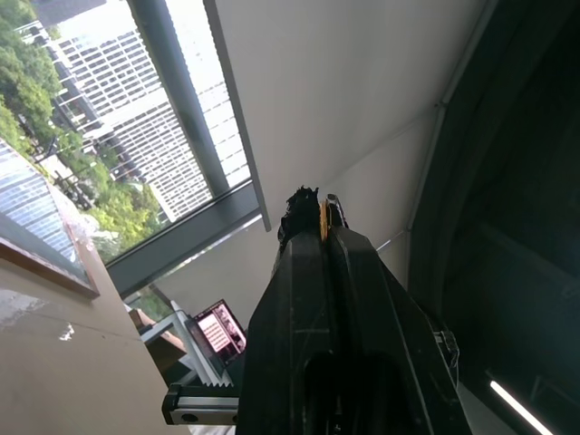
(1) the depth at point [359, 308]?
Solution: About 64mm from the camera.
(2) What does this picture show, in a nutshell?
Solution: It shows a tilted indoor view past a black gripper, with a lit screen nearby and windows looking out on trees and a tall building.
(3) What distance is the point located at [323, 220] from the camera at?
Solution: 101mm or so.
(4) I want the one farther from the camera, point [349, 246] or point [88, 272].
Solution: Point [88, 272].
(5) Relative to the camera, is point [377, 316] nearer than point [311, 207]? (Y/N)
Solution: Y
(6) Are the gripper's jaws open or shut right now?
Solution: They look closed
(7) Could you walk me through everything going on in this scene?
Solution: The view is tilted, with a dark gripper rising from the bottom in front of pale wall panels and a dark ceiling area with a bright light strip. On the left, windows look out on trees and a large building with a grid-like facade. Below them are a glossy tan surface and a lit screen near some metal framing.
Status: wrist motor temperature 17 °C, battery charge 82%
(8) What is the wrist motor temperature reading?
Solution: 17 °C
